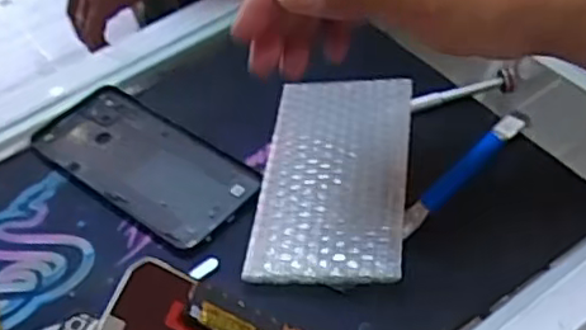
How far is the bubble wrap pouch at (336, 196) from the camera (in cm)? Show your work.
Edges: (328, 82), (329, 287)
Physical span ≈ 12.8 cm
Apparent span = √((329 − 328)² + (287 − 82)²) = 205 px
Focal length ≈ 740 px
Depth = focal length × physical span ÷ apparent span = 740 × 12.8 ÷ 205 = 46.2 cm
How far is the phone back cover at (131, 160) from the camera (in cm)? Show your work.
Edges: (60, 115), (233, 219)
Physical span ≈ 13.4 cm
Apparent span = √((233 − 60)² + (219 − 115)²) = 202 px
Depth = focal length × physical span ÷ apparent span = 740 × 13.4 ÷ 202 = 49.1 cm
